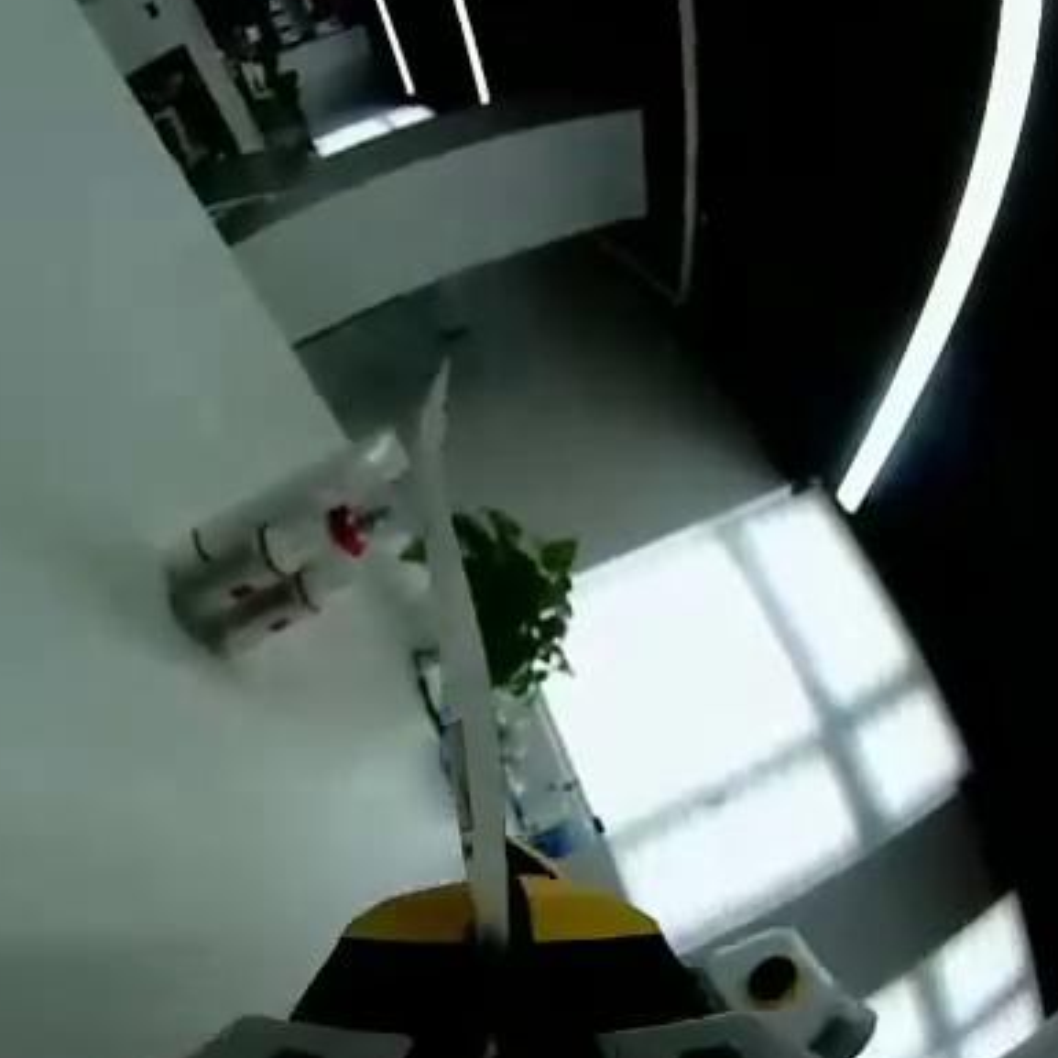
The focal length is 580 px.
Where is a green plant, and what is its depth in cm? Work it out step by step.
Pixel: (518, 575)
Edge pixels: (512, 521), (549, 671)
Apparent span = √((549 - 512)² + (671 - 521)²) = 154 px
Actual span ≈ 32.7 cm
Distance = focal length · actual span / apparent span = 580 · 32.7 / 154 = 123.2 cm
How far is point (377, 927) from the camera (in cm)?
8.8
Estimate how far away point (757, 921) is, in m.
2.010
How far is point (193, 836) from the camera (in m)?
0.279
